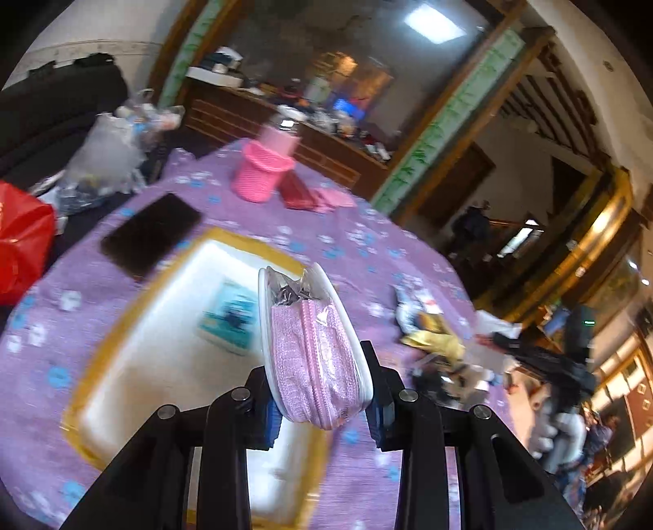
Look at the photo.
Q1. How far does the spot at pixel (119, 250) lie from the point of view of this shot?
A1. The distance between the lens and the spot at pixel (119, 250) is 21.0 cm.

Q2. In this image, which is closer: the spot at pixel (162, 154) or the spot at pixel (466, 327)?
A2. In the comparison between the spot at pixel (162, 154) and the spot at pixel (466, 327), the closer to the camera is the spot at pixel (466, 327).

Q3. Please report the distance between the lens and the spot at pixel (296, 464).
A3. The estimated depth of the spot at pixel (296, 464) from the camera is 18.1 cm.

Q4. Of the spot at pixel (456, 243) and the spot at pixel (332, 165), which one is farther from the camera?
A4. Comparing how far the spot at pixel (332, 165) and the spot at pixel (456, 243) are from the camera, the farther is the spot at pixel (456, 243).

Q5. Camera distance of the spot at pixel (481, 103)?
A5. In camera coordinates, the spot at pixel (481, 103) has a depth of 95.1 cm.

